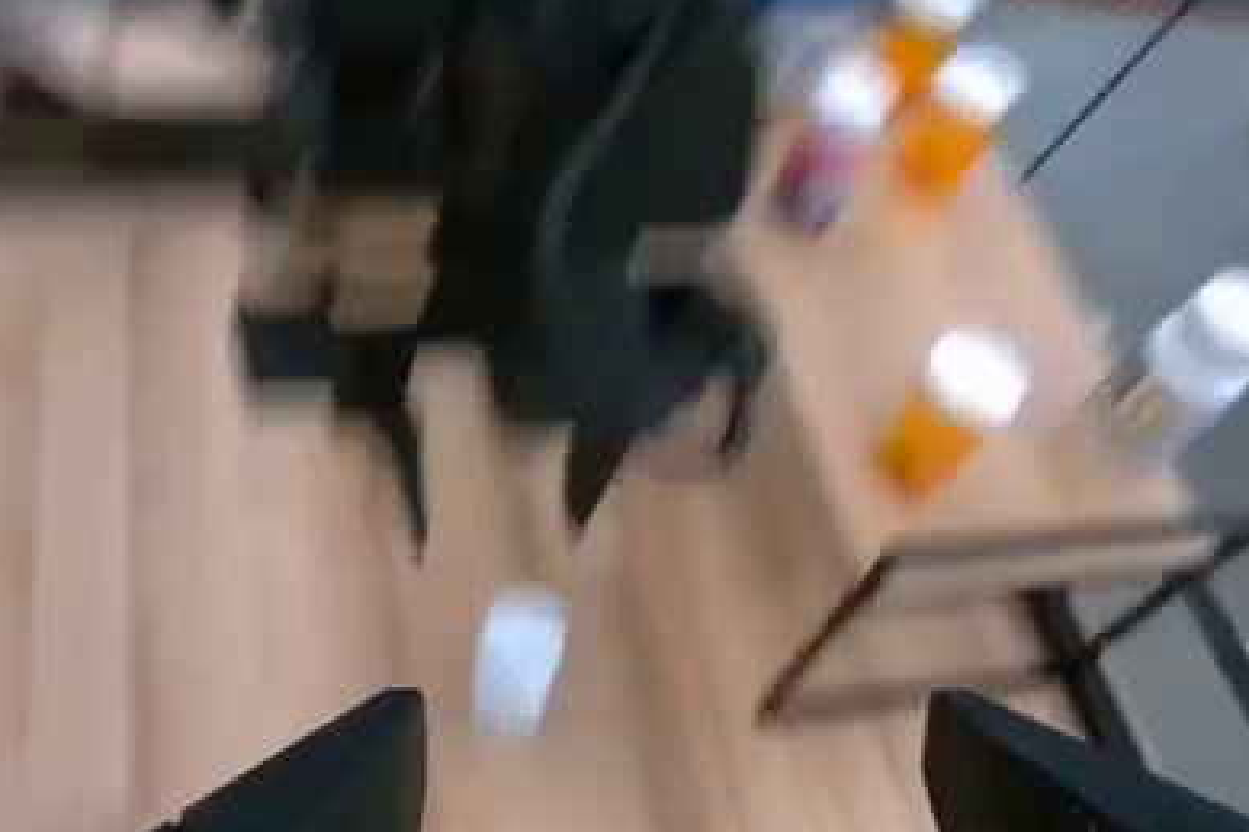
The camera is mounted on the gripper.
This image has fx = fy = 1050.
(1) Which direction word would guide someone correctly about where the white bottle seen at x=1179, y=383 is relative to the orange bottle seen at x=964, y=403, right or left?
Solution: right
(2) If the camera image is displayed rotated a half-turn, which side, left or right, would the orange bottle seen at x=964, y=403 be on relative to the white bottle seen at x=1179, y=383?
Solution: right
